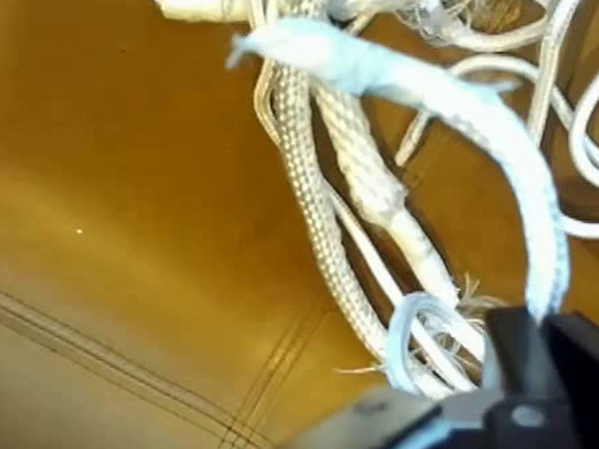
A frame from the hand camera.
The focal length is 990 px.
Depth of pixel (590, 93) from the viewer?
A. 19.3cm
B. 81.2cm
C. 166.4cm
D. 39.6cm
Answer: D. 39.6cm
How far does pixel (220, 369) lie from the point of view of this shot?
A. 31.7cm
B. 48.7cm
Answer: B. 48.7cm
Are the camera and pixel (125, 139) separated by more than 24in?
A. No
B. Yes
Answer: A. No
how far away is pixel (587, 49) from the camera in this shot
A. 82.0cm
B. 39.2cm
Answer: B. 39.2cm
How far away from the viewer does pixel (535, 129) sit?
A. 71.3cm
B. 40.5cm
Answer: B. 40.5cm
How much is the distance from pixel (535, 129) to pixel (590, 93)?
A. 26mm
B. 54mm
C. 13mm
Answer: A. 26mm
